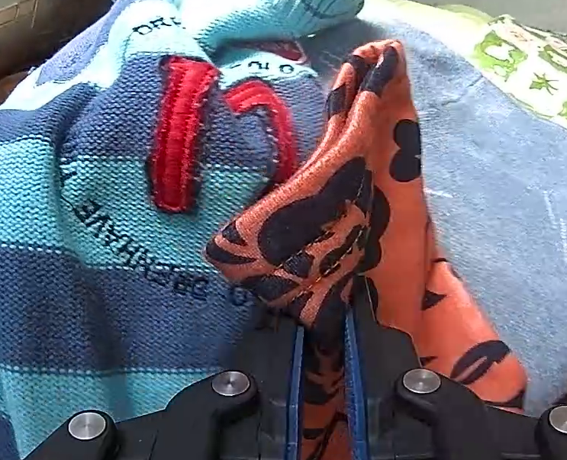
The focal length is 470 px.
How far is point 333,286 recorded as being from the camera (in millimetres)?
103

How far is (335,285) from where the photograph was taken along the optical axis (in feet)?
0.34

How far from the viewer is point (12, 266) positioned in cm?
9.2

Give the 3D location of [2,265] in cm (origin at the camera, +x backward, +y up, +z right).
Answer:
(-9.2, -1.0, -6.2)

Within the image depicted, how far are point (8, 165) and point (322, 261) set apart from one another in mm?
75

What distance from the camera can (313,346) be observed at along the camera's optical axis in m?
0.10

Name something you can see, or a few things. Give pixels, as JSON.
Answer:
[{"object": "grey-blue garment", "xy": [537, 212]}, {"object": "blue striped knit sweater", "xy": [71, 229]}]

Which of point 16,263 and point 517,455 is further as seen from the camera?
point 16,263

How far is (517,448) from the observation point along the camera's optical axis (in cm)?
6.7

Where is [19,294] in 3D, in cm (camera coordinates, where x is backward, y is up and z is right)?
(-9.2, -1.6, -5.8)

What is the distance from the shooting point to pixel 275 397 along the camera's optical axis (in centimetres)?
8.3

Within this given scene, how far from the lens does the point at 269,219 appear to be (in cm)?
9.4

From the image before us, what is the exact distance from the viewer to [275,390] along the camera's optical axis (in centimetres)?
8.4

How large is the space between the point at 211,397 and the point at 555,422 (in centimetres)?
6.0

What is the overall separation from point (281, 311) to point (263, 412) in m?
0.03

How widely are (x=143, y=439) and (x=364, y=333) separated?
1.95 inches
